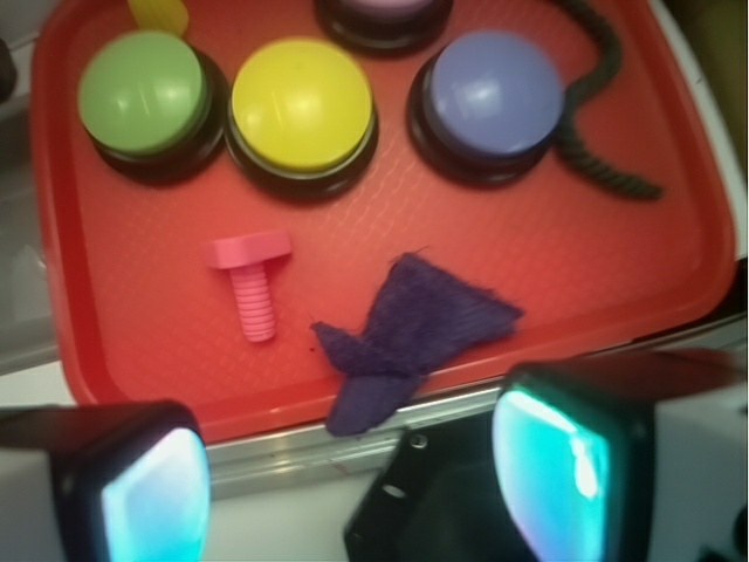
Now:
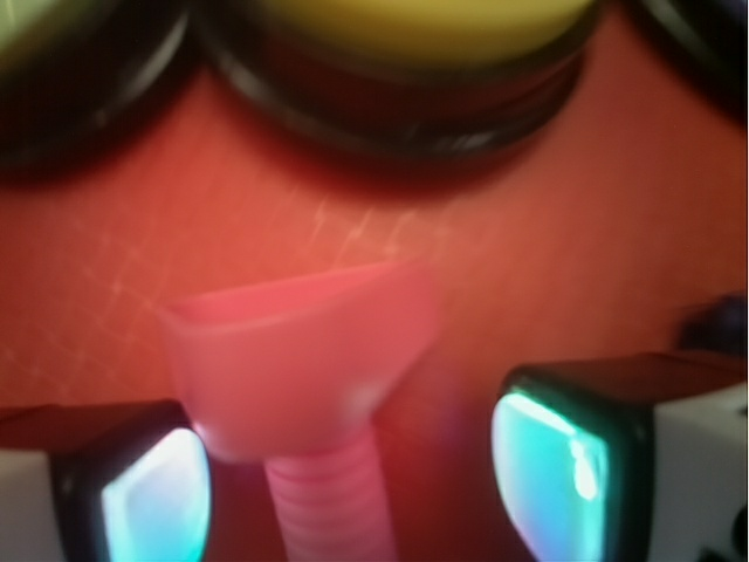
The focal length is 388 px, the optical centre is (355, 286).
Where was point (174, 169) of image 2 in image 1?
[215, 180]
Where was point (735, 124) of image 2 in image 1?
[455, 180]
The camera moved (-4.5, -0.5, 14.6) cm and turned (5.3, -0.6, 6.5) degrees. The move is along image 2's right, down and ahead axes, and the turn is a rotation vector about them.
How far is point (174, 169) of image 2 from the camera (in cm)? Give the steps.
Same point in image 1: (215, 180)
Lens distortion: small
Without the rotation = (215, 180) rotated by (-5.3, 0.6, -6.5) degrees = (213, 234)
Shift in y = 234 - 169 = 65 px
Pixels from centre = 234 - 286 = -52 px
Depth = (focal length · move down - pixels from centre · move ahead) / shift = (388 · (-0.5) - (-52) · 14.6) / 65 = (-194 - (-759.2)) / 65 = 565.2 / 65 = 8.7 cm
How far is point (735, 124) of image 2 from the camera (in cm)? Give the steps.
Same point in image 1: (455, 180)
Lens distortion: too large to triangulate
Estimated depth ≈ 8.9 cm
